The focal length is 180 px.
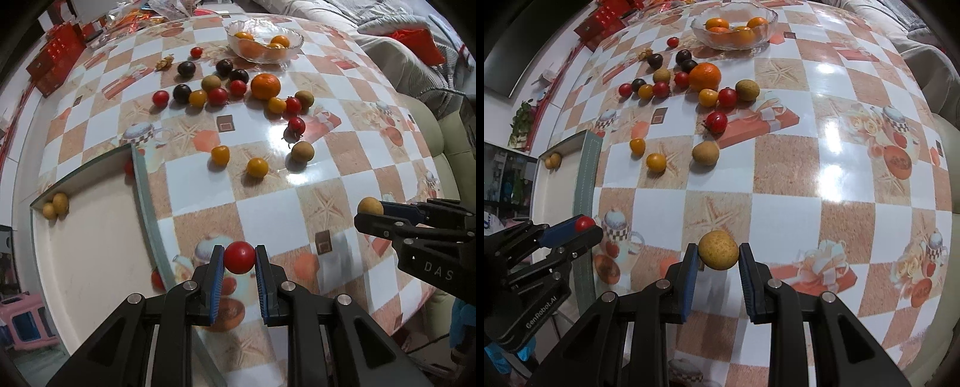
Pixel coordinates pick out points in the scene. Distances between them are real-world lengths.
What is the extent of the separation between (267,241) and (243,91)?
0.186m

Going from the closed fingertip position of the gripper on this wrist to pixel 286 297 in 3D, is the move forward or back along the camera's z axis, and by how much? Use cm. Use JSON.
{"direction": "back", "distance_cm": 5.7}

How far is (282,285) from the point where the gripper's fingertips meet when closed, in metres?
0.056

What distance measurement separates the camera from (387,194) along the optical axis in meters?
0.204

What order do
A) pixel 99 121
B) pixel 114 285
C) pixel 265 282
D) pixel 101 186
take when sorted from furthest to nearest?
1. pixel 99 121
2. pixel 101 186
3. pixel 114 285
4. pixel 265 282

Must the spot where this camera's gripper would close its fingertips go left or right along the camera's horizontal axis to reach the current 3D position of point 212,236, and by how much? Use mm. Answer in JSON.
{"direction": "left", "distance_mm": 27}

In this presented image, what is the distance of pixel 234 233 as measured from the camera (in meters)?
0.181

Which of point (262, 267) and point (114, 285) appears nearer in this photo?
point (262, 267)

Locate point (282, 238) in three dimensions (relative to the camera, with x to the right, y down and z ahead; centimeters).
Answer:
(4.4, 3.7, 18.3)

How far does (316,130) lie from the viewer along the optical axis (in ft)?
0.703

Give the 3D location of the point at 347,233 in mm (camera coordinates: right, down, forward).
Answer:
(127, 36, 189)

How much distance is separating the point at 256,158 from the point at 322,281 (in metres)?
0.151

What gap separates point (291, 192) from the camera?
19.3 centimetres

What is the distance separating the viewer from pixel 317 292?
0.569ft

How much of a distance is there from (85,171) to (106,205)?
0.049 m

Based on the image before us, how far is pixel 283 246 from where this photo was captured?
0.181m

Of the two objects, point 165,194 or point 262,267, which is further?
point 165,194

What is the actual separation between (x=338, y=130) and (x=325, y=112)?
33 mm

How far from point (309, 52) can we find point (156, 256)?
421 mm

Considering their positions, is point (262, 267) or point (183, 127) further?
point (183, 127)

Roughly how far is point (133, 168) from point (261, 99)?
177 mm

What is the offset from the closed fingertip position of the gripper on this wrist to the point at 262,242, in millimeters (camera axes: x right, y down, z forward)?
(23, 5, 50)

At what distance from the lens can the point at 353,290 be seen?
6.89 inches

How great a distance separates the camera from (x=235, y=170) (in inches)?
7.68

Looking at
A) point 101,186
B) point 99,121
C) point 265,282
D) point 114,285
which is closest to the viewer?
point 265,282

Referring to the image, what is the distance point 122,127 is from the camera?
19.9 cm

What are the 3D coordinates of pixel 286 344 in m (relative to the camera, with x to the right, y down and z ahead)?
(0.053, 0.160, 0.157)
